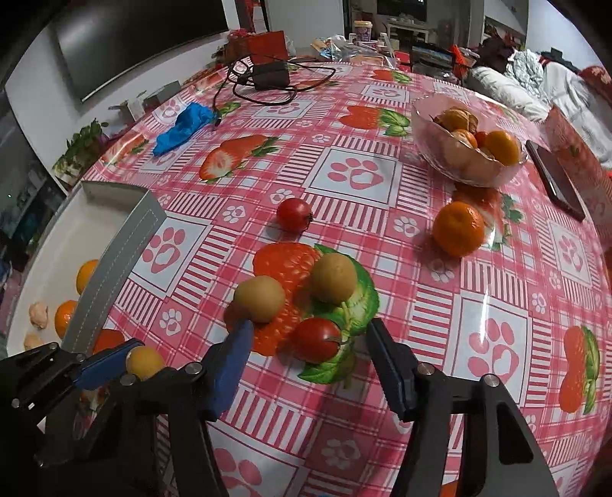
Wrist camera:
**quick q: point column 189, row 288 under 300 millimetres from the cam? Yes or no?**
Yes.

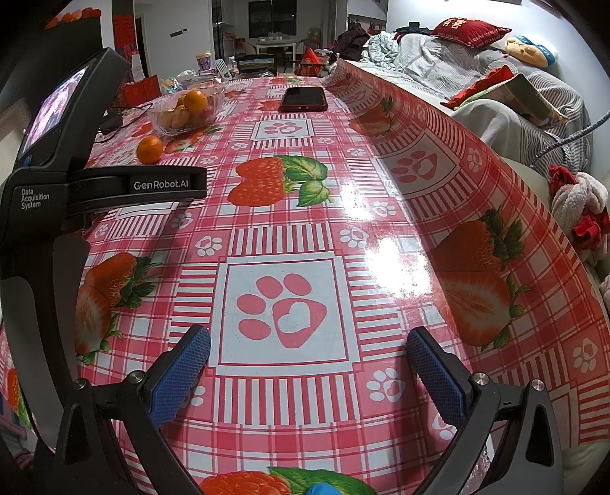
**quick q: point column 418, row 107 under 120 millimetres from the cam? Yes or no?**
No.

